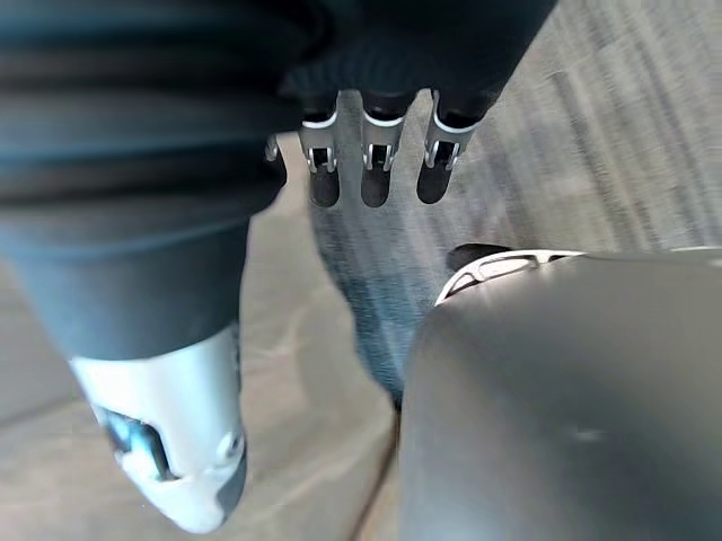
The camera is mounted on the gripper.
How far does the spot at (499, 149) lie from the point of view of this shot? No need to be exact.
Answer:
approx. 56 centimetres
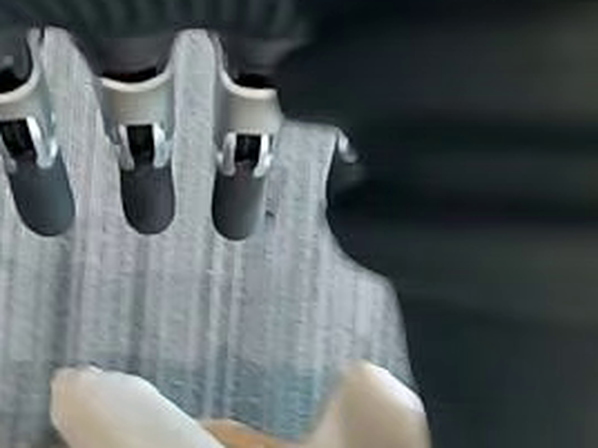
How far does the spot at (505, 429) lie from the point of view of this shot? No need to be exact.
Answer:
approx. 7 centimetres
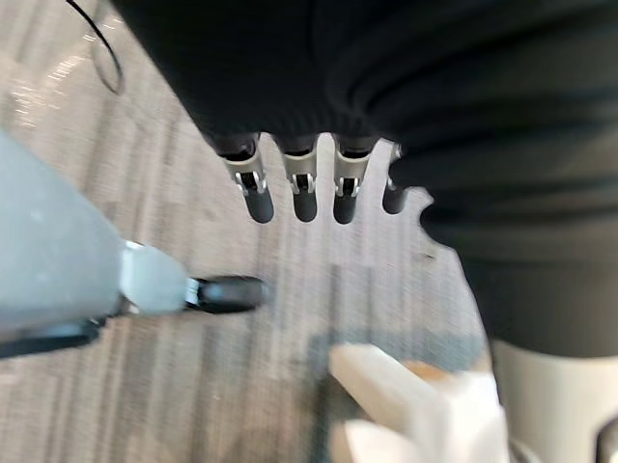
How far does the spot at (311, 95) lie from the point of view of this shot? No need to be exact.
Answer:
approx. 7 centimetres
